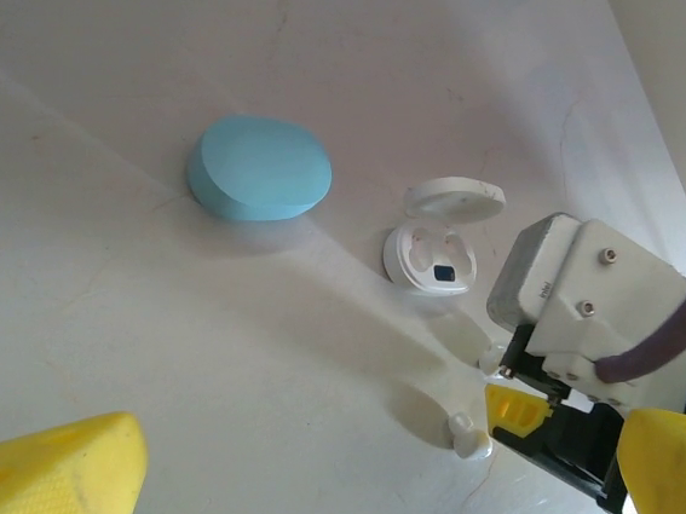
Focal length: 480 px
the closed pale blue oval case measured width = 5.9 cm.
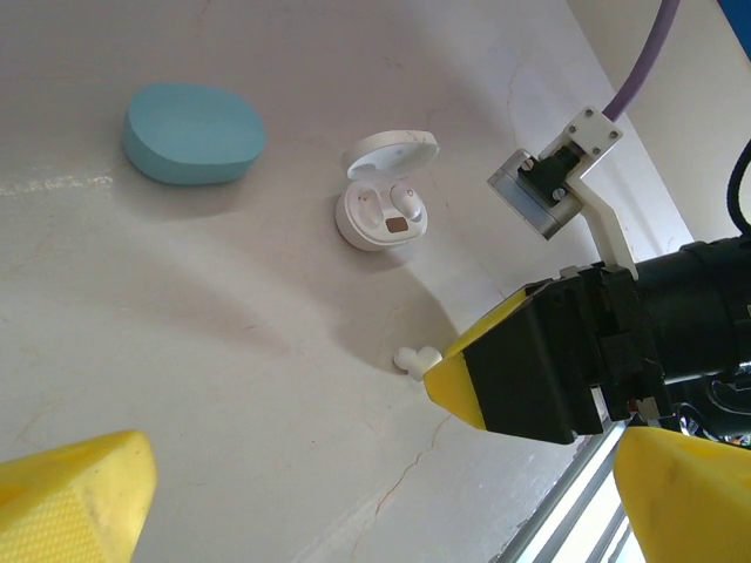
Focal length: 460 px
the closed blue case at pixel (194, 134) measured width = 6.0 cm.
